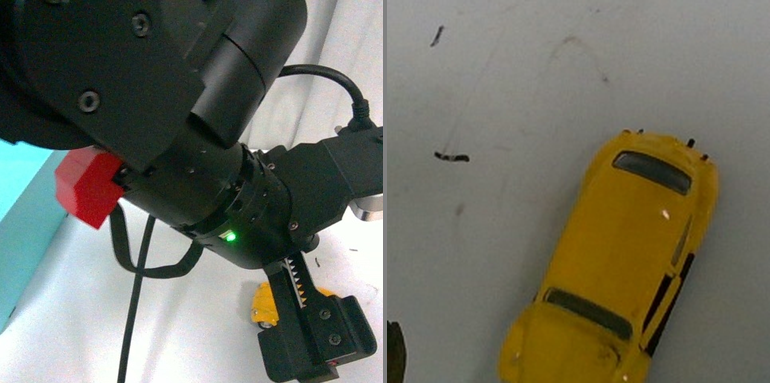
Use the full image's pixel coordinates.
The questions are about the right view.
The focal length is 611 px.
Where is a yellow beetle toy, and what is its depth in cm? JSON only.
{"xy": [615, 278], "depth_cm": 17.4}
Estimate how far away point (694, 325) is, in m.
0.205
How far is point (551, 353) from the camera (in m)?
0.179
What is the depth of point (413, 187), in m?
0.229
